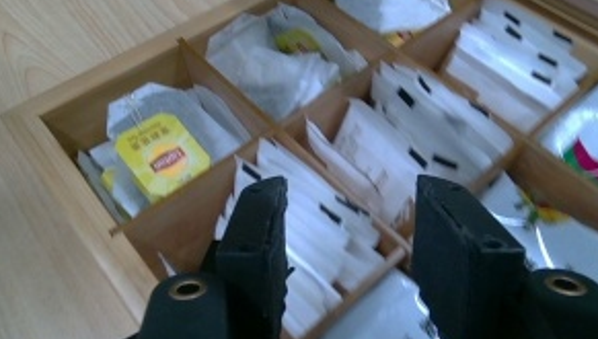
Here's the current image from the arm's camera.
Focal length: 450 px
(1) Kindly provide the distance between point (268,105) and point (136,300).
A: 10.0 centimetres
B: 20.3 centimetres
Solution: A
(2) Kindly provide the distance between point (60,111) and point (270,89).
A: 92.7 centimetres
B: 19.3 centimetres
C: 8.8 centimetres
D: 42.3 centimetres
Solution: C
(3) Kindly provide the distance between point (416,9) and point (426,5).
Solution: 0.6 centimetres
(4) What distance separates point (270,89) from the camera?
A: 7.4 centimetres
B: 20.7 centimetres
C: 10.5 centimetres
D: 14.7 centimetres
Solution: B
